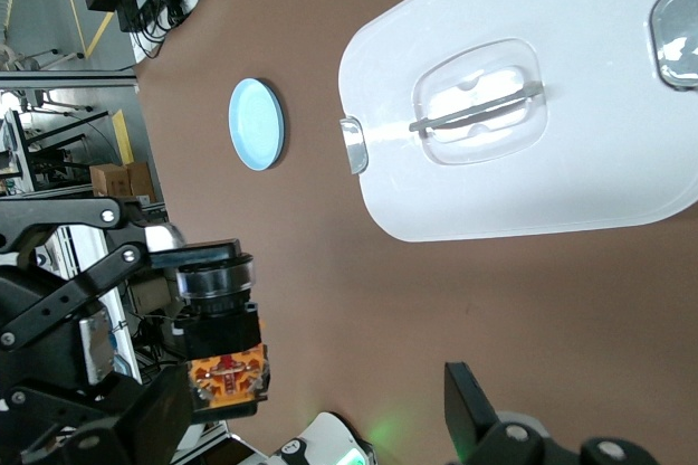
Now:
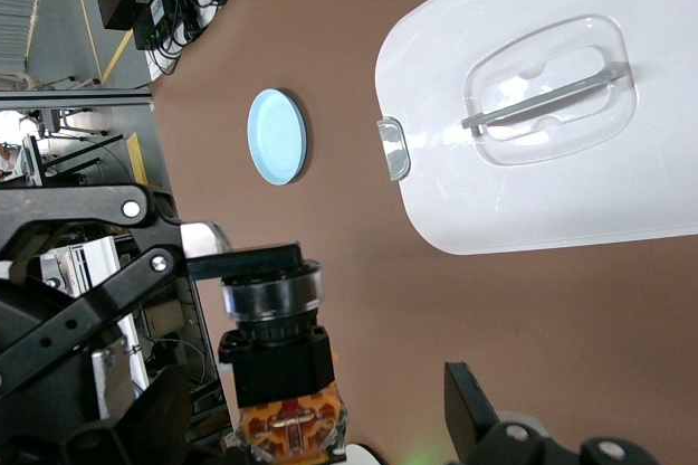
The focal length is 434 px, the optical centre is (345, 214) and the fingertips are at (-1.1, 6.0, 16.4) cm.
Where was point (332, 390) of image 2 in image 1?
[259, 349]
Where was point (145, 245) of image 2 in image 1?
[119, 242]
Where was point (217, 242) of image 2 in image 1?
[173, 240]
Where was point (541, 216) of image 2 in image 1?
[475, 210]
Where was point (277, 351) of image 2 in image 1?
[216, 320]
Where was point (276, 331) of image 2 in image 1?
[216, 306]
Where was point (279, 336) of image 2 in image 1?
[218, 309]
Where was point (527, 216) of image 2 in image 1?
[464, 209]
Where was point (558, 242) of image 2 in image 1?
[492, 232]
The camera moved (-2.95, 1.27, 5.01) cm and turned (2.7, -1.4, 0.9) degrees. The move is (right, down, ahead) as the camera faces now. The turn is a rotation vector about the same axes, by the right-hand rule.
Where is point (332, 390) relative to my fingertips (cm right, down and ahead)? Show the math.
Match in image 1: (259, 349)
Lens distortion: small
With the camera's turn undone = (259, 349) rotated by (-2.7, 1.4, -0.9) degrees = (271, 372)
Disparity in x = 271 - 332 = -61 px
Pixels from centre = 271 - 345 = -74 px
Depth = (focal length * move right - pixels from centre * move ahead) / disparity = (434 * (-2.95) - (-74) * 5.01) / (-61) = (-1280.3 - (-370.74)) / (-61) = -909.56 / (-61) = 14.9 cm
Right of the camera = (x - centre x) * depth / focal length = (332 - 345) * 14.9 / 434 = -0.4 cm
Down from the camera = (y - centre y) * depth / focal length = (390 - 214) * 14.9 / 434 = 6.0 cm
From the fingertips = (right, down, depth) - fingertips = (-0.4, 6.0, 14.9) - (-1.1, 6.0, 16.4) = (0.7, 0.0, -1.5) cm
Between the fingers? yes
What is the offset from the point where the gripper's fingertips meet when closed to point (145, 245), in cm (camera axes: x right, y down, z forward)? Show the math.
Match in image 1: (119, 242)
Lens distortion: small
With the camera's turn undone = (119, 242) rotated by (-2.7, 1.4, -0.9) degrees = (132, 266)
Disparity in y = 266 - 245 = 21 px
Pixels from centre = 266 - 214 = 52 px
Depth = (focal length * move down - pixels from centre * move ahead) / disparity = (434 * 1.27 - 52 * 5.01) / 21 = (551.18 - 260.52) / 21 = 290.66 / 21 = 13.8 cm
Right of the camera = (x - centre x) * depth / focal length = (145 - 345) * 13.8 / 434 = -6.4 cm
Down from the camera = (y - centre y) * depth / focal length = (245 - 214) * 13.8 / 434 = 1.0 cm
From the fingertips = (right, down, depth) - fingertips = (-6.4, 1.0, 13.8) - (-1.1, 6.0, 16.4) = (-5.3, -5.0, -2.6) cm
Between the fingers? no
